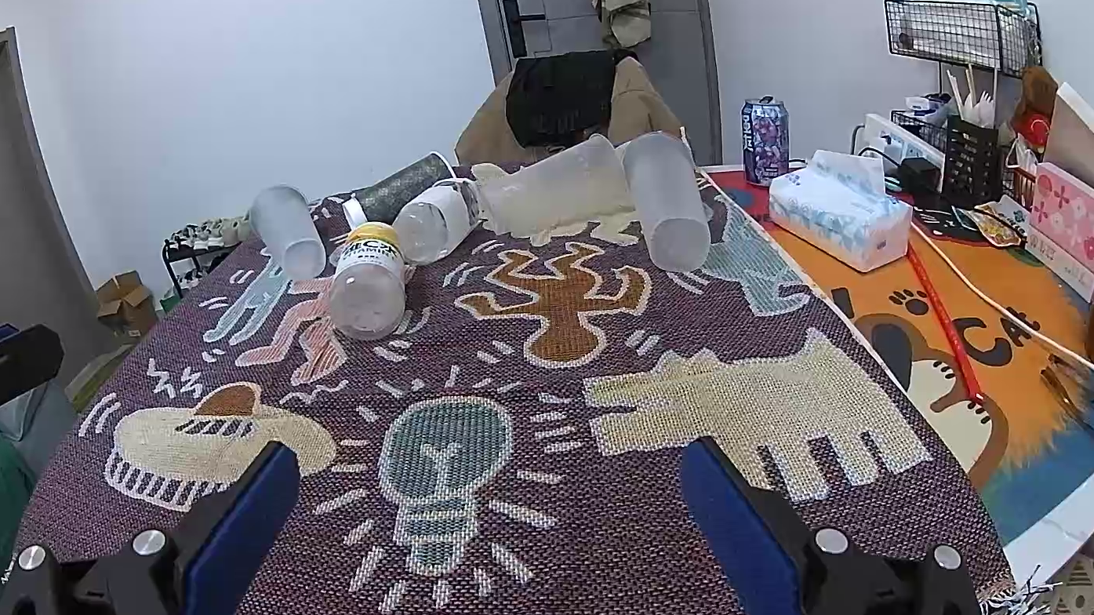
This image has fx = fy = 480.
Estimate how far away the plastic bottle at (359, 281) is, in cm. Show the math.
Actual size ≈ 5.9 cm
Edge pixels: (332, 281), (403, 281)
Size in pixels = 403 - 332 = 71 px
Depth = focal length · actual size / size in pixels = 480 · 5.9 / 71 = 39.9 cm
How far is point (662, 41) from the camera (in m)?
1.61
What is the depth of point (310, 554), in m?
0.22
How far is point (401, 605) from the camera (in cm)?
18.9
